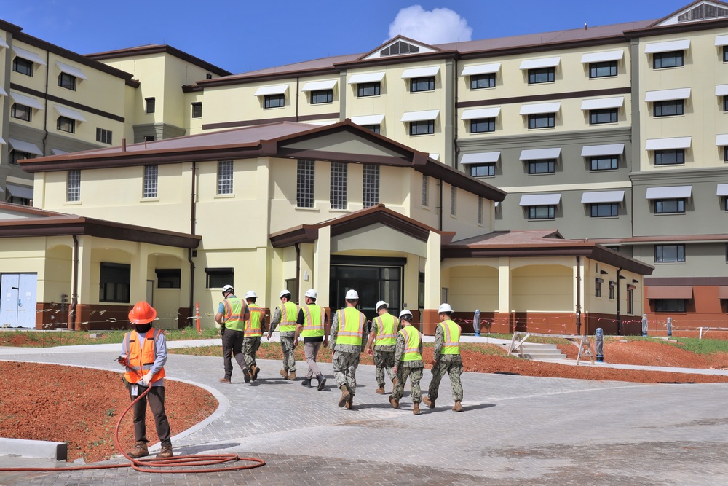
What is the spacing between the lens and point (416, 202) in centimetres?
3766

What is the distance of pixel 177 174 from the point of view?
36.8 meters

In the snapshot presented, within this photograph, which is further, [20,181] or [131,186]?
[20,181]

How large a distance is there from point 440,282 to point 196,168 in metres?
11.4

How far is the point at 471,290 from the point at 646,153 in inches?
847

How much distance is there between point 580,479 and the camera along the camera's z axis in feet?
29.5

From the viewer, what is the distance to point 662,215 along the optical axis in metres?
54.3

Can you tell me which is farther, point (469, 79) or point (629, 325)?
point (469, 79)

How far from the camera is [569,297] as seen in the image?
1505 inches

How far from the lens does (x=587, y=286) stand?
37125 millimetres

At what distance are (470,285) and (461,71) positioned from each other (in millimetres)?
23857

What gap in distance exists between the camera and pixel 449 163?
5828 cm

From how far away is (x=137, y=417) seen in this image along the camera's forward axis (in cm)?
1040

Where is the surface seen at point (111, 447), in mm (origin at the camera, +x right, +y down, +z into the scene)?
(-3444, 2785, 11711)

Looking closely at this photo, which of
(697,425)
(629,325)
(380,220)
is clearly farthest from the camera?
(629,325)

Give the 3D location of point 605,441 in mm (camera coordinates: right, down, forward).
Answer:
(3297, 2715, 11750)

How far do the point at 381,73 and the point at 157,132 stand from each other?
17.9 m

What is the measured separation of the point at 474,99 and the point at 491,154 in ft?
13.2

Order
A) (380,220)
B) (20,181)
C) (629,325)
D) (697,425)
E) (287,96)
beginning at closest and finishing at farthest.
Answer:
1. (697,425)
2. (380,220)
3. (629,325)
4. (20,181)
5. (287,96)

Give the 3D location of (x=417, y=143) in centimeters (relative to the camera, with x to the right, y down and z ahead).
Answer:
(369, -687, 5925)

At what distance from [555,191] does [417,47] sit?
45.5 feet

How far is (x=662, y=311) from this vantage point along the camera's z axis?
54219 millimetres

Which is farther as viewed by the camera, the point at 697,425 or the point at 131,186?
the point at 131,186
